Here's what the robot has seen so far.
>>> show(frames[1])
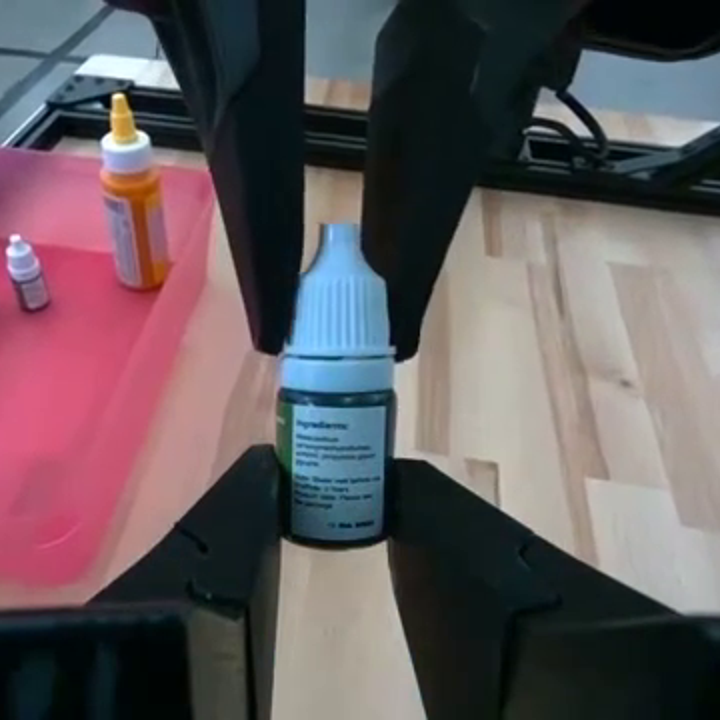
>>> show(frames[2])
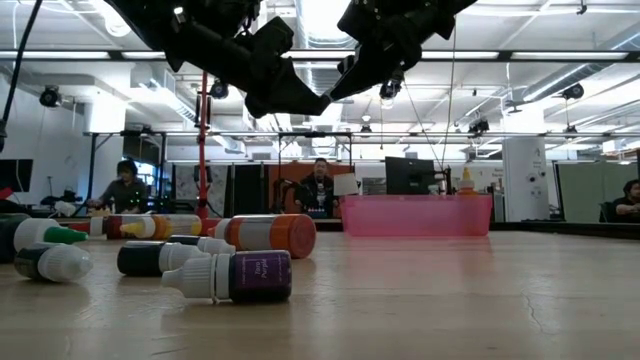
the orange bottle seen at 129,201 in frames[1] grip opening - 33 mm.
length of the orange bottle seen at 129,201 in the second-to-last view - 119 mm.
